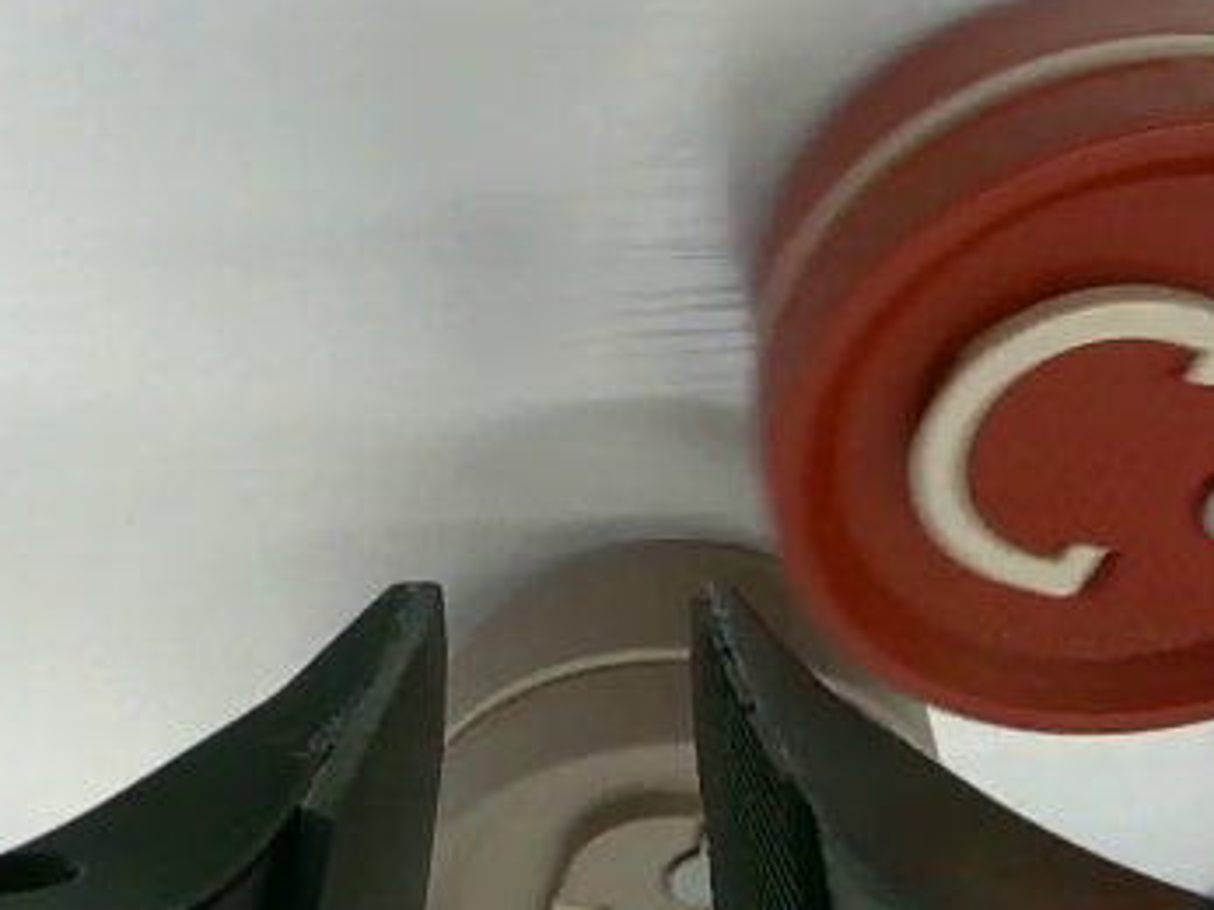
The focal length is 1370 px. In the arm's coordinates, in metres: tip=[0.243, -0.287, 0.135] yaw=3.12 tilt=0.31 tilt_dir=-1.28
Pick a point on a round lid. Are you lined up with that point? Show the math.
Round lid: pixel (1166, 355)
Where the gripper would land: (631, 178)
Error right in the image ≈ 0.081 m
Error up in the image ≈ -0.001 m
Image right, in the arm's axes = (cos(yaw), sin(yaw)) = (cos(3.12), sin(3.12)) = (-1.000, 0.022)
Image up, in the arm's axes = (-sin(yaw), cos(yaw)) = (-0.022, -1.000)
Move = error right × image right + error up × image up = 0.081 × (-1.000, 0.022) + (-0.001) × (-0.022, -1.000) = (-0.081, 0.003) m
Goal = tip + move = (0.243, -0.287) + (-0.081, 0.003) = (0.162, -0.284) m
Distance to move = √((-0.081)² + 0.003²) = 0.081 m
Lined up (within 0.02 m)? 0.081 ≥ 0.02, so no
